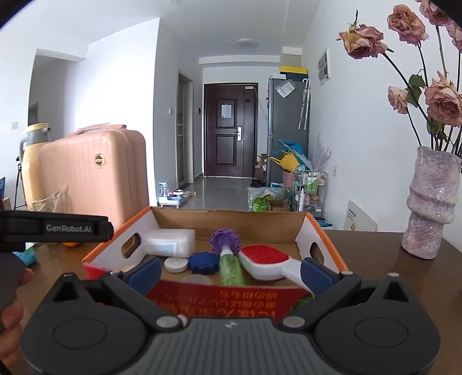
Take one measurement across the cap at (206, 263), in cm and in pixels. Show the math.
Actual size: about 4.8 cm
Opposite edges: (188, 262), (218, 264)
Size in pixels = sqrt((218 - 188)^2 + (264 - 262)^2) = 30 px
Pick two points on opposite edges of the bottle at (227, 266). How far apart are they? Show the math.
Actual size: about 3.1 cm
Opposite edges: (219, 268), (240, 264)
Size in pixels = sqrt((240 - 219)^2 + (268 - 264)^2) = 21 px
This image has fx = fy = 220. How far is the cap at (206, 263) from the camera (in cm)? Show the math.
Depth = focal length * actual size / size in pixels = 220 * 4.8 / 30 = 35.2 cm
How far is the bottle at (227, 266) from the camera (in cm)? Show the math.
Depth = focal length * actual size / size in pixels = 220 * 3.1 / 21 = 32.5 cm
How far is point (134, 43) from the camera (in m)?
2.038
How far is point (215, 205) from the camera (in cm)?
306.1
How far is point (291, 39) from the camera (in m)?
2.420
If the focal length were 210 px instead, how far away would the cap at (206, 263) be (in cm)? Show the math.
Depth = focal length * actual size / size in pixels = 210 * 4.8 / 30 = 33.6 cm
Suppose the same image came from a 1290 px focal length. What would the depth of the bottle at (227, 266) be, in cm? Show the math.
Depth = focal length * actual size / size in pixels = 1290 * 3.1 / 21 = 190.4 cm
